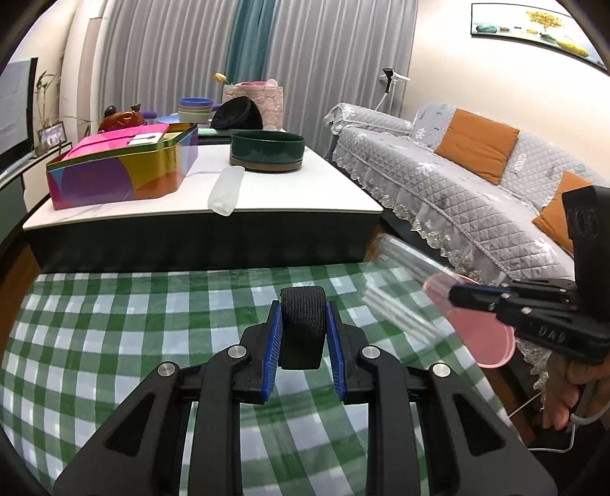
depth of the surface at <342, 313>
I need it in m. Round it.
That's 0.30 metres.
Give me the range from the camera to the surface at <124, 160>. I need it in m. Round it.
About 0.21 metres from the camera.
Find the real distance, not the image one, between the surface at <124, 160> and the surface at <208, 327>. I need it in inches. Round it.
About 9 inches apart.
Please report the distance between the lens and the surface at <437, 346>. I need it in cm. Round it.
26 centimetres, roughly.
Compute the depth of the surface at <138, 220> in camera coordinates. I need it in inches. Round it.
Somewhere near 9 inches.
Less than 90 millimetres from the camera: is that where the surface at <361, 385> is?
yes
